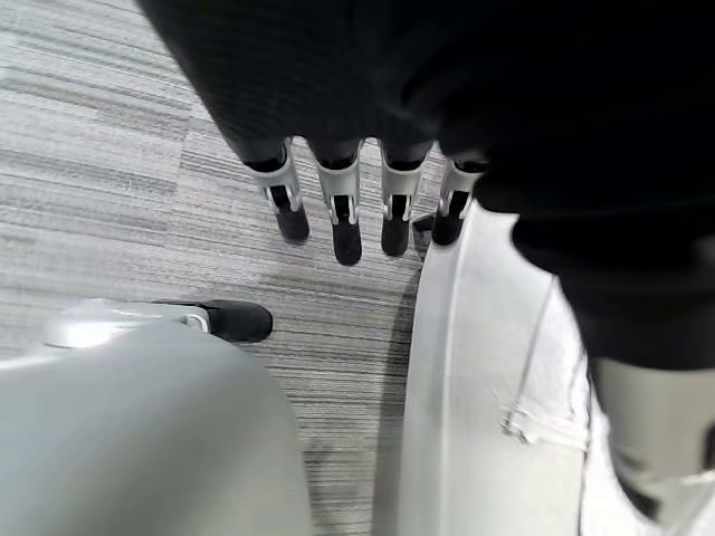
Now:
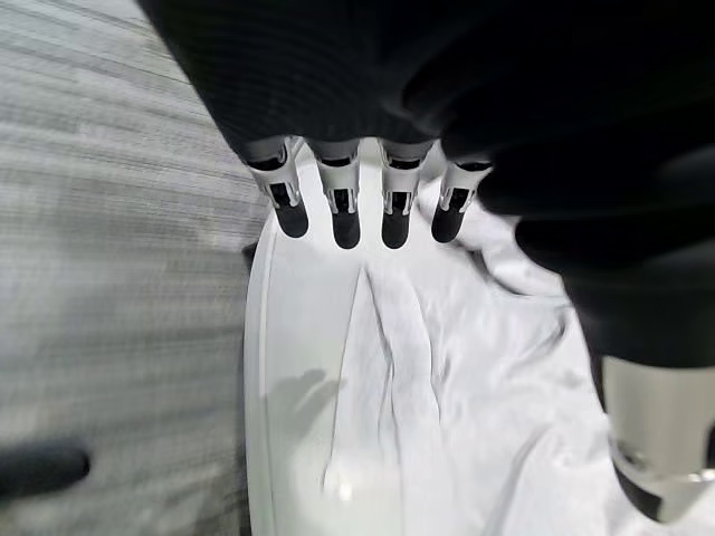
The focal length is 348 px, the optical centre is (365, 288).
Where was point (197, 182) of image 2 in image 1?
hidden
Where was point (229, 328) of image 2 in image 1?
[394, 291]
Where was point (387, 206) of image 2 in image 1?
on the gripper
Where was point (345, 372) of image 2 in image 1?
[541, 328]
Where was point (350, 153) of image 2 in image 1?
on the gripper
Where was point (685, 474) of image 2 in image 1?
on the gripper
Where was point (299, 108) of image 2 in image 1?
on the gripper
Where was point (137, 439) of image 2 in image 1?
[313, 363]
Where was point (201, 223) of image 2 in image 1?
hidden
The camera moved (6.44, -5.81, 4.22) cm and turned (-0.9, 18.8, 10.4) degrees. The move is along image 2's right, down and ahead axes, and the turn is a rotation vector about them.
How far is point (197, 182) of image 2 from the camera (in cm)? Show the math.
Match in image 1: hidden, so can't triangulate
Depth by eye ~ 56.9 cm
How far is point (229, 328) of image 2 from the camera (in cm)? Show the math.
Match in image 1: (394, 291)
Lens distortion: small
Without the rotation = (394, 291) rotated by (0.9, -18.8, -10.4) degrees = (278, 291)
Parallax in x = 278 - 229 = 49 px
Pixels from centre = 278 - 365 = -87 px
Depth = (focal length * move right - pixels from centre * move ahead) / parallax = (348 * 6.44 - (-87) * 4.22) / 49 = (2241.12 - (-367.14)) / 49 = 2608.26 / 49 = 53.2 cm
